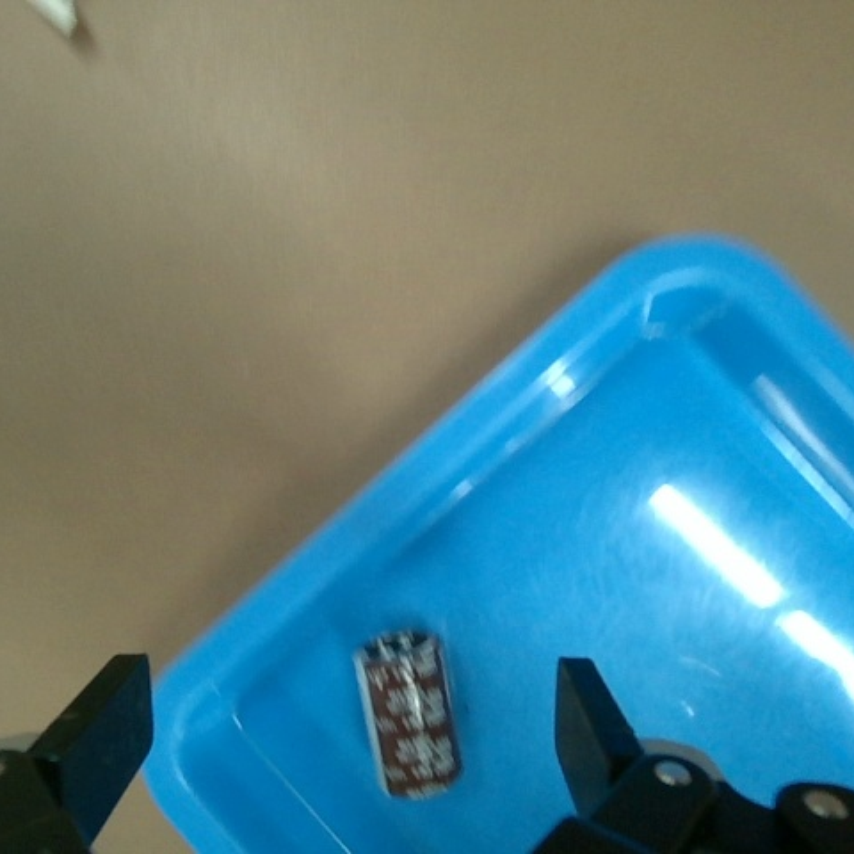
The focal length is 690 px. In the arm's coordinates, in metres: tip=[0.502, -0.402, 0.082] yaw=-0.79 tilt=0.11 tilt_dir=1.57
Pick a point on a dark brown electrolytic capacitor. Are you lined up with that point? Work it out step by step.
Dark brown electrolytic capacitor: pixel (401, 671)
Going straight down, the gripper lands at: (388, 605)
Gap right in the picture: about 0.006 m
Gap up in the picture: about -0.015 m
Picture right, in the arm's axes = (cos(yaw), sin(yaw)) = (cos(-0.79), sin(-0.79)) = (0.704, -0.710)
Picture up, in the arm's axes = (-sin(yaw), cos(yaw)) = (0.710, 0.704)
Move = gap right * picture right + gap up * picture up = 0.006 * (0.704, -0.710) + (-0.015) * (0.710, 0.704) = (-0.006, -0.015) m
Goal = tip + move = (0.502, -0.402) + (-0.006, -0.015) = (0.496, -0.417) m
Length of the move = sqrt((-0.006)^2 + (-0.015)^2) = 0.016 m
Lined up (within 0.02 m)? 0.016 < 0.02, so yes
